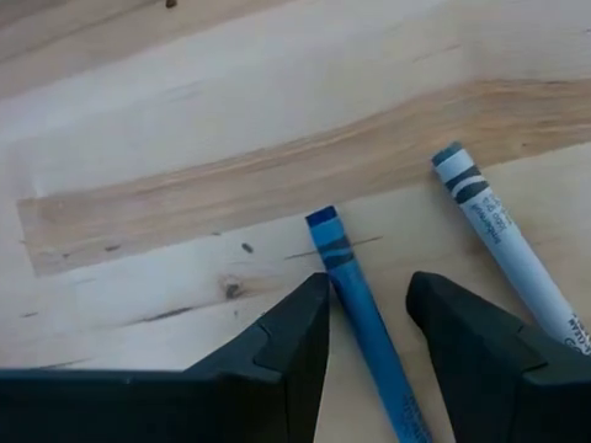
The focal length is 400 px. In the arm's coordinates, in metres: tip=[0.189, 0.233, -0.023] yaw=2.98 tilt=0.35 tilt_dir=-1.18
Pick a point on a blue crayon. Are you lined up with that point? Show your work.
Blue crayon: at (362, 313)
Going straight down, the gripper lands at: (383, 294)
Offset right in the picture ~ -0.003 m
Offset up in the picture ~ -0.001 m
Picture right, in the arm's axes = (cos(yaw), sin(yaw)) = (cos(2.98), sin(2.98)) = (-0.987, 0.161)
Picture up, in the arm's axes = (-sin(yaw), cos(yaw)) = (-0.161, -0.987)
Move = offset right * picture right + offset up * picture up = -0.003 * (-0.987, 0.161) + (-0.001) * (-0.161, -0.987) = (0.003, 0.001) m
Target = tip + move = (0.189, 0.233) + (0.003, 0.001) = (0.192, 0.234) m
Length of the move = sqrt(0.003**2 + 0.001**2) = 0.003 m
Lined up (within 0.02 m)? 0.003 < 0.02, so yes
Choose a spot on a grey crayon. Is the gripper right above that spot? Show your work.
Grey crayon: at (510, 251)
Going straight down, the gripper lands at: (383, 294)
Offset right in the picture ~ 0.030 m
Offset up in the picture ~ 0.014 m
Picture right, in the arm's axes = (cos(yaw), sin(yaw)) = (cos(2.98), sin(2.98)) = (-0.987, 0.161)
Picture up, in the arm's axes = (-sin(yaw), cos(yaw)) = (-0.161, -0.987)
Move = offset right * picture right + offset up * picture up = 0.030 * (-0.987, 0.161) + 0.014 * (-0.161, -0.987) = (-0.032, -0.009) m
Target = tip + move = (0.189, 0.233) + (-0.032, -0.009) = (0.157, 0.224) m
Length of the move = sqrt((-0.032)**2 + (-0.009)**2) = 0.033 m
Lined up (within 0.02 m)? 0.033 >= 0.02, so no
